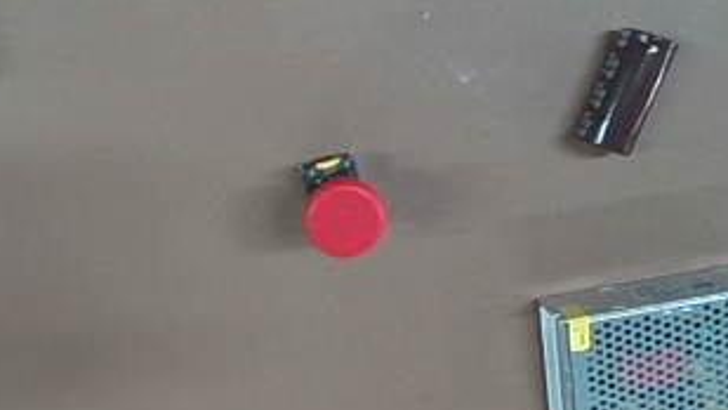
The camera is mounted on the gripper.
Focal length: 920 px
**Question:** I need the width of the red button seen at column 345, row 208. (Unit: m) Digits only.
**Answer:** 0.038

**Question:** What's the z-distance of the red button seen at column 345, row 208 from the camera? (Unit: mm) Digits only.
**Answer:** 429

